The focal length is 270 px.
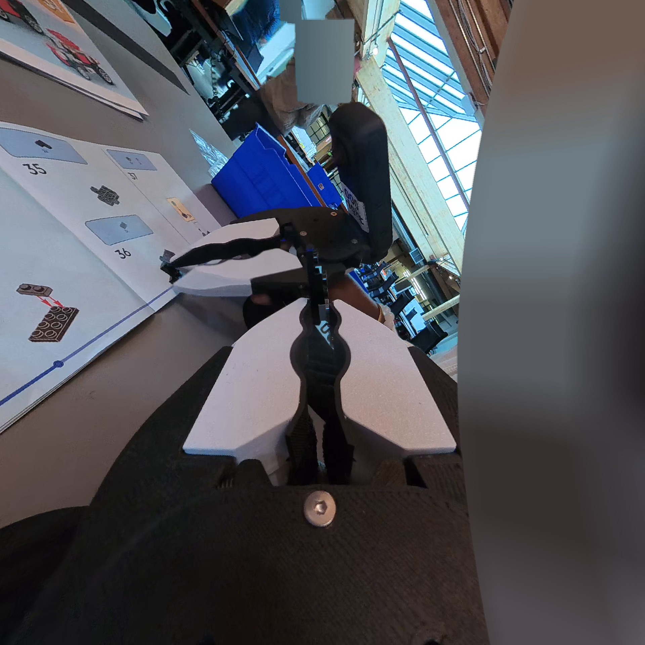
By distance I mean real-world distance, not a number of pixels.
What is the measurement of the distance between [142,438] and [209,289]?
140 mm

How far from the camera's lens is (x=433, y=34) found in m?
4.336

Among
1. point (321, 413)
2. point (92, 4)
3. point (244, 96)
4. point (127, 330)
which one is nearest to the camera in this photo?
point (127, 330)

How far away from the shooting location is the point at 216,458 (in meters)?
0.062

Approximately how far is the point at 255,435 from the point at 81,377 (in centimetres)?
10.9

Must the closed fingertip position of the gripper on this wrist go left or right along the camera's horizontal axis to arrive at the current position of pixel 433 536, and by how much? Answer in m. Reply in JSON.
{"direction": "right", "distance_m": 0.019}

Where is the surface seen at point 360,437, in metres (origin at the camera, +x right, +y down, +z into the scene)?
(0.010, 0.029, 0.068)

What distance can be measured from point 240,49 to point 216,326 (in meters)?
4.558

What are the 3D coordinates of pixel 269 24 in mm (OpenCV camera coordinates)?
(-795, -4484, 4066)

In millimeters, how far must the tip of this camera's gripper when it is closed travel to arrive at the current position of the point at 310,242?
92

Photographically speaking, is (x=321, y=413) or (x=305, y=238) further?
(x=321, y=413)

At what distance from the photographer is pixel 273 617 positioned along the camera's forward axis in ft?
0.125

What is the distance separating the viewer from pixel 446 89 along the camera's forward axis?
4.978 m

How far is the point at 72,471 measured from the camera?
0.337ft

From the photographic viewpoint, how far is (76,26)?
0.288 m

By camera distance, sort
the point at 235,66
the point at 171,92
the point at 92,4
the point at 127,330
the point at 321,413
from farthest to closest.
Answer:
the point at 235,66 > the point at 171,92 > the point at 92,4 > the point at 321,413 > the point at 127,330

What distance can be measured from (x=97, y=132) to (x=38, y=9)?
0.476ft

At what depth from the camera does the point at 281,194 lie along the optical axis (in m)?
0.380

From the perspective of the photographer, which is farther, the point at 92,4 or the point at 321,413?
the point at 92,4

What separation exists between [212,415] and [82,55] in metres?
0.408

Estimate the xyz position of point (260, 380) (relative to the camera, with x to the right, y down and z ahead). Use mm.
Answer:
(-19, 17, 82)

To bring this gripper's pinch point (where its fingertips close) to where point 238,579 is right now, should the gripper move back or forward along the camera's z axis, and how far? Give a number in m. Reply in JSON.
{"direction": "back", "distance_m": 0.102}

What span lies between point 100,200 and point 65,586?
0.735 feet

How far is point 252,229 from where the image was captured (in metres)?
0.224

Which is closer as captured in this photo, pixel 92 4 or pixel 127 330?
pixel 127 330

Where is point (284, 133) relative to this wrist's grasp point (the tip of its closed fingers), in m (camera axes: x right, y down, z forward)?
(-0.344, -1.698, 2.306)

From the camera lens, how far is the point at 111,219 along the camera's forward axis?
0.616ft
